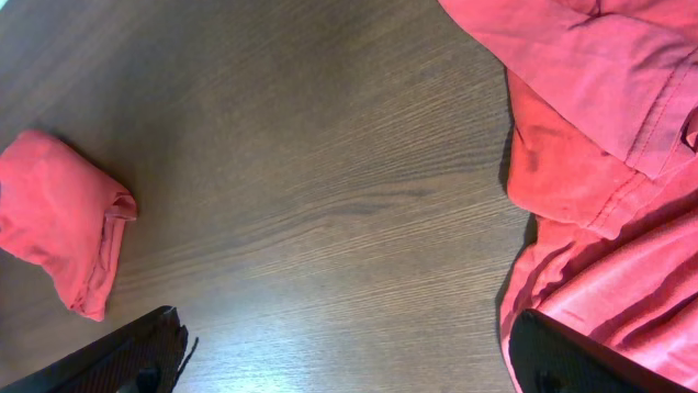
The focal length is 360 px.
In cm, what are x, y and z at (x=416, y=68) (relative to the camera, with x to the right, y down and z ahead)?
(5.4, -10.2, 28.2)

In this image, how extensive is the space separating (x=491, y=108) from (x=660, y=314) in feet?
0.60

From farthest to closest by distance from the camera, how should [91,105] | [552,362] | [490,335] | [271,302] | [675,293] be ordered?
[91,105] → [271,302] → [490,335] → [675,293] → [552,362]

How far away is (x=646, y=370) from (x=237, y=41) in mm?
369

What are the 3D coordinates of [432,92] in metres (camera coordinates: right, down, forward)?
(0.066, -0.082, 0.281)

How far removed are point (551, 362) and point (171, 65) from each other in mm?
420

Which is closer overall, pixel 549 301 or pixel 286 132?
pixel 549 301

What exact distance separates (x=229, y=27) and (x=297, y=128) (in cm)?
12.2

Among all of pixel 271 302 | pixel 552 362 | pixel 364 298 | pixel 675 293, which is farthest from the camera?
pixel 271 302

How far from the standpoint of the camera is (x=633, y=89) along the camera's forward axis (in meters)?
0.23

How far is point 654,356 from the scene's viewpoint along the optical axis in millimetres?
245

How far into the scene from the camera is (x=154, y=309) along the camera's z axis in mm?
459

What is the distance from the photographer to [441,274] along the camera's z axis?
304mm

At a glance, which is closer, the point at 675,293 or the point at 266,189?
the point at 675,293

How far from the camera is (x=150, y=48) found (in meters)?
0.39

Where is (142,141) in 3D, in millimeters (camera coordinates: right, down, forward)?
(-244, -65, 415)

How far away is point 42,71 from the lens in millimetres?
467

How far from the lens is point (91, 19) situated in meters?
0.41

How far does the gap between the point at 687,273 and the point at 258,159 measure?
0.35m

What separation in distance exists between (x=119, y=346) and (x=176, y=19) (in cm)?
38.9

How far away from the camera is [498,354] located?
0.975 feet

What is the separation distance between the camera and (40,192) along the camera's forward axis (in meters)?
0.43

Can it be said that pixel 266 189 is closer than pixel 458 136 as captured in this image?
No
